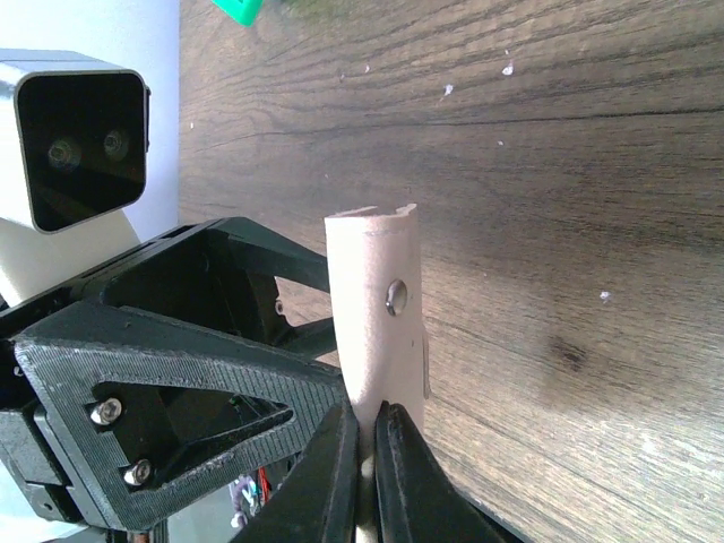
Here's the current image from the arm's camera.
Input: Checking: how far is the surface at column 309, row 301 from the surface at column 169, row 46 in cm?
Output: 46.8 centimetres.
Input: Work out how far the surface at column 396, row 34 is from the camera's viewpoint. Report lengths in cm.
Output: 23.9 centimetres.
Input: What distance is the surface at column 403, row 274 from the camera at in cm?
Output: 8.6 centimetres.
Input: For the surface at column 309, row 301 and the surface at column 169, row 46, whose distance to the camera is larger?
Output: The surface at column 169, row 46.
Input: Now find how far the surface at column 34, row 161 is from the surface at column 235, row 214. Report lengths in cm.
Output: 31.4 centimetres.
